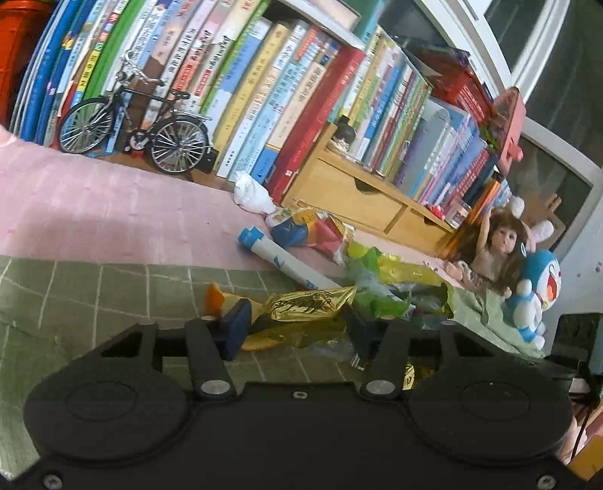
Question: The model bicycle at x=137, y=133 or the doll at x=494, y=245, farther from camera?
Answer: doll

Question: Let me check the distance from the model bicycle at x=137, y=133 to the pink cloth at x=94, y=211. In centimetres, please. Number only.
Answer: 12.3

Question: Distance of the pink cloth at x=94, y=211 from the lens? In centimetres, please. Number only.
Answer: 16.6

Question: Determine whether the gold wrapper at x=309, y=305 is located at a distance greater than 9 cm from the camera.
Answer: Yes

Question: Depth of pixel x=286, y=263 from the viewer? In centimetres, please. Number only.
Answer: 23.5

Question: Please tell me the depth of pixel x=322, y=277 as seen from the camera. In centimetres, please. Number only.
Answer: 24.7

